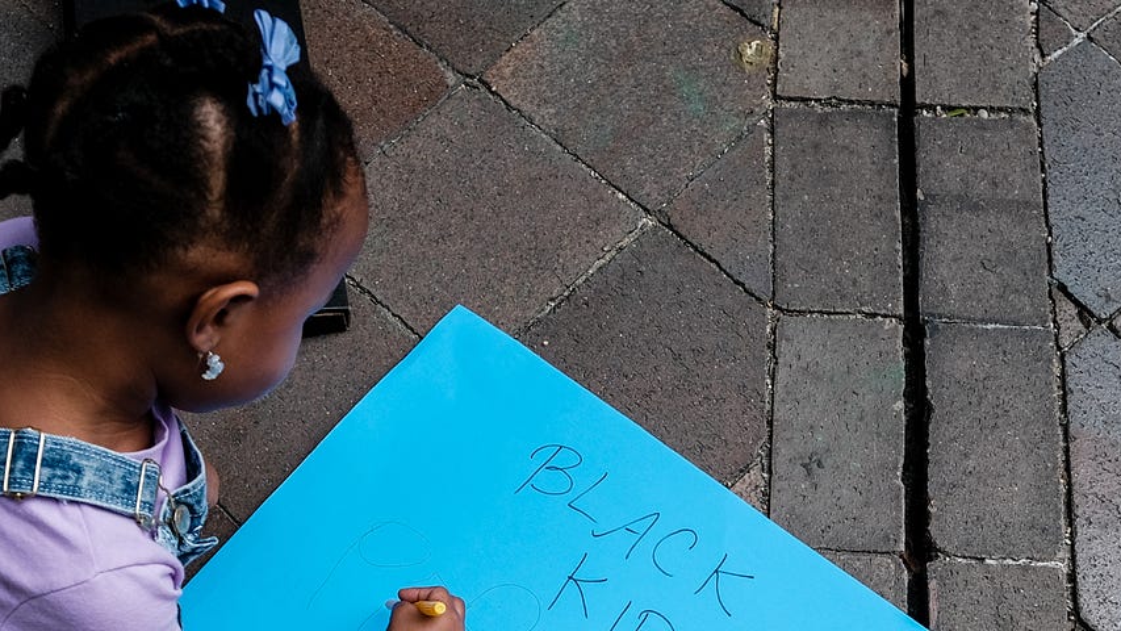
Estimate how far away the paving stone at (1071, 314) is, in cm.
164.9
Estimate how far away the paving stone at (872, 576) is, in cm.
152.9
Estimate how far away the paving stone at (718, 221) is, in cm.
171.3
